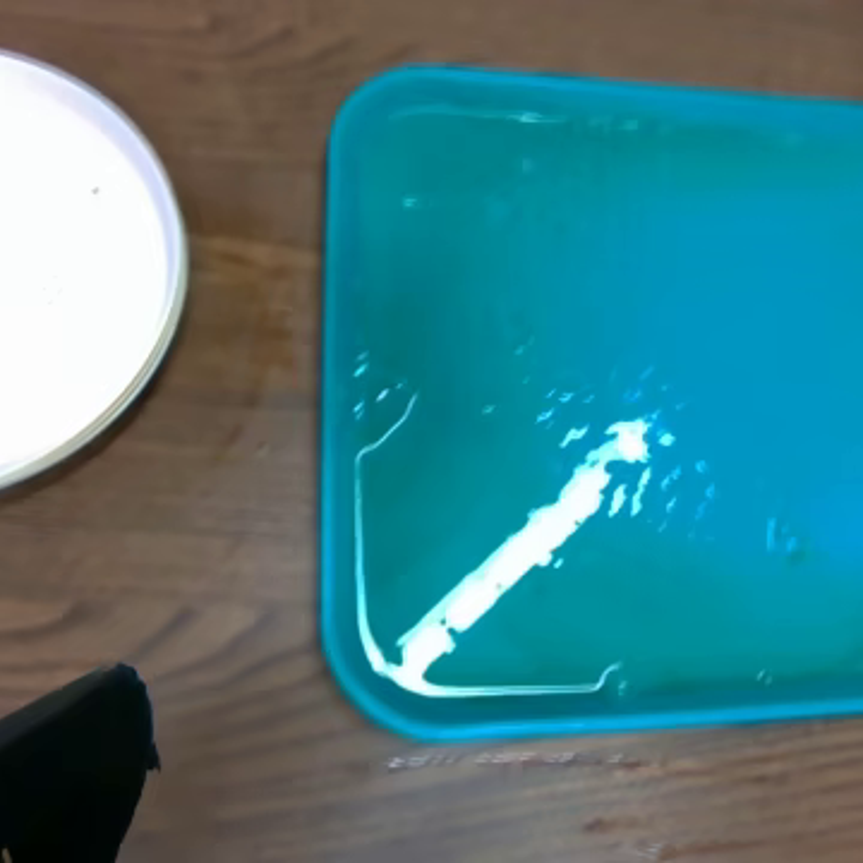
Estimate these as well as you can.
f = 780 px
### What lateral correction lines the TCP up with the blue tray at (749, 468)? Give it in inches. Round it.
right by 4 in

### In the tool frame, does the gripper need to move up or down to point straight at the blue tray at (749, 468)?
down

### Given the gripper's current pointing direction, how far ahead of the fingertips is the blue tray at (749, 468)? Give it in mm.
242 mm

